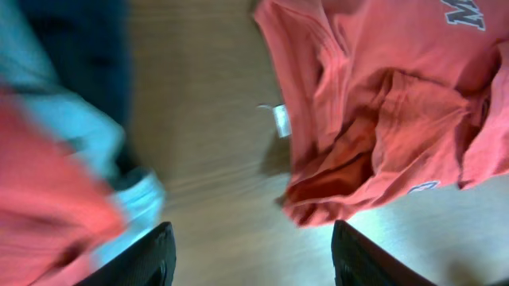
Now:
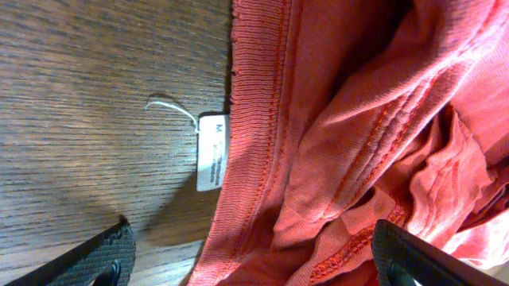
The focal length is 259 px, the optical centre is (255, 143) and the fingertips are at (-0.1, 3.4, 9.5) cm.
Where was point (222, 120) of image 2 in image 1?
[283, 106]
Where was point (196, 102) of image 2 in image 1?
[272, 103]
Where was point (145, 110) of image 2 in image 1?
[256, 110]
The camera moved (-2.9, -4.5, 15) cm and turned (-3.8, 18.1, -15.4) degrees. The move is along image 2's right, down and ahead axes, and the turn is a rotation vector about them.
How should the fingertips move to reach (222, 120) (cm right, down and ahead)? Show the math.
Match in image 1: (283, 106)
Lens distortion: small
Without the rotation = (283, 106) rotated by (3.8, -18.1, 15.4) degrees = (213, 86)
Parallax in y = 86 - 120 = -34 px
Pixels from centre = 86 - 143 = -57 px
Depth = (focal length × move down - pixels from centre × move ahead) / parallax = (259 × (-4.5) - (-57) × 15) / (-34) = (-1165.5 - (-855)) / (-34) = -310.5 / (-34) = 9.1 cm
Right of the camera = (x - centre x) × depth / focal length = (222 - 255) × 9.1 / 259 = -1.2 cm
Down from the camera = (y - centre y) × depth / focal length = (120 - 143) × 9.1 / 259 = -0.8 cm
Offset = (right, down, depth) - fingertips = (-1.2, -0.8, 9.1) - (-0.1, 3.4, 9.5) = (-1.1, -4.2, -0.4) cm
Between the fingers? no
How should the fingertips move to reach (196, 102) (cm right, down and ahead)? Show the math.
Match in image 1: (272, 103)
Lens distortion: small
Without the rotation = (272, 103) rotated by (3.8, -18.1, 15.4) degrees = (202, 79)
Parallax in y = 79 - 102 = -23 px
Pixels from centre = 79 - 143 = -64 px
Depth = (focal length × move down - pixels from centre × move ahead) / parallax = (259 × (-4.5) - (-64) × 15) / (-23) = (-1165.5 - (-960)) / (-23) = -205.5 / (-23) = 8.9 cm
Right of the camera = (x - centre x) × depth / focal length = (196 - 255) × 8.9 / 259 = -2.0 cm
Down from the camera = (y - centre y) × depth / focal length = (102 - 143) × 8.9 / 259 = -1.4 cm
Offset = (right, down, depth) - fingertips = (-2.0, -1.4, 8.9) - (-0.1, 3.4, 9.5) = (-1.9, -4.8, -0.6) cm
Between the fingers? no
